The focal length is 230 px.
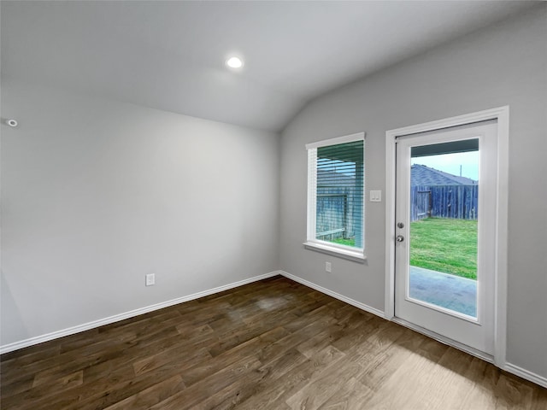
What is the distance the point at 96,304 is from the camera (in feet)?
8.00

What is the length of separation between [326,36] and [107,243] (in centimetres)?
295

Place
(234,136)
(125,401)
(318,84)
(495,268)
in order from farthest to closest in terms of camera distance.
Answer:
(234,136) → (318,84) → (495,268) → (125,401)

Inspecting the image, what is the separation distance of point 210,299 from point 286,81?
9.53 ft

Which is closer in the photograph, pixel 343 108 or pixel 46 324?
pixel 46 324

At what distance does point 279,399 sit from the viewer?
5.09 feet

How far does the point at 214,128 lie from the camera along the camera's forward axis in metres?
3.20

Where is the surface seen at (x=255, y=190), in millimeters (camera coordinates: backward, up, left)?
(-3672, 222, 276)

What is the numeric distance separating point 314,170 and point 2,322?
367 centimetres

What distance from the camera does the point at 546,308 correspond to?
5.41 feet

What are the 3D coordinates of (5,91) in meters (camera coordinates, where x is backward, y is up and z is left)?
(-2.01, 0.98, 2.31)

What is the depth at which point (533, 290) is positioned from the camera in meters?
1.70

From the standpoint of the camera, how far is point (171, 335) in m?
2.29

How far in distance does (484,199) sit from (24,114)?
13.3ft

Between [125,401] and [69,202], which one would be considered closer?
[125,401]

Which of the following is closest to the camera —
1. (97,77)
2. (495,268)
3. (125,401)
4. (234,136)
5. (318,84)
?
(125,401)

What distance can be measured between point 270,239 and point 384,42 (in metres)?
2.91

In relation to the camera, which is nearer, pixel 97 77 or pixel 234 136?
pixel 97 77

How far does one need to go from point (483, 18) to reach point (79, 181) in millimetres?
3797

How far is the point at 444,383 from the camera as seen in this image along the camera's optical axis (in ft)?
5.51

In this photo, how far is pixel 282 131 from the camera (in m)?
3.86

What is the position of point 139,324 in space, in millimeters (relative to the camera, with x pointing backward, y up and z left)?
(-2488, -1274, 1430)

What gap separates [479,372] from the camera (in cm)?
178
